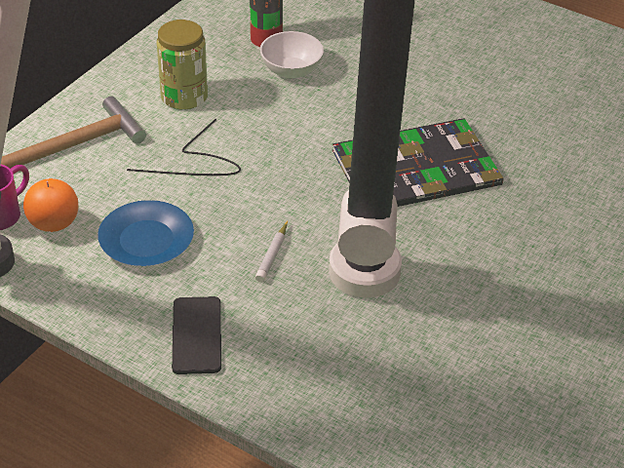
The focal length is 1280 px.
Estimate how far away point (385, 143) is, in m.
1.73
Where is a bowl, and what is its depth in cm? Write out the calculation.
Position in the image: (292, 54)
Edges: (261, 54), (322, 54)
Size in the image = 322 - 261 = 61 px
Physical size ≈ 10.9 cm
Distance = focal length * physical size / size in the image = 1280 * 10.9 / 61 = 228.7 cm
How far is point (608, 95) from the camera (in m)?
2.28
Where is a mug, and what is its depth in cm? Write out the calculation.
Position in the image: (11, 194)
Edges: (14, 166), (14, 223)
Size in the image = 223 - 166 = 57 px
Physical size ≈ 9.0 cm
Distance = focal length * physical size / size in the image = 1280 * 9.0 / 57 = 202.1 cm
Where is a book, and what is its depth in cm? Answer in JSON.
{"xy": [435, 162], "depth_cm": 211.4}
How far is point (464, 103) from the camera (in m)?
2.25
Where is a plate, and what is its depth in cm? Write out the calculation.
Position in the image: (145, 233)
Edges: (98, 233), (193, 233)
Size in the image = 193 - 98 = 95 px
Physical size ≈ 14.5 cm
Distance = focal length * physical size / size in the image = 1280 * 14.5 / 95 = 195.4 cm
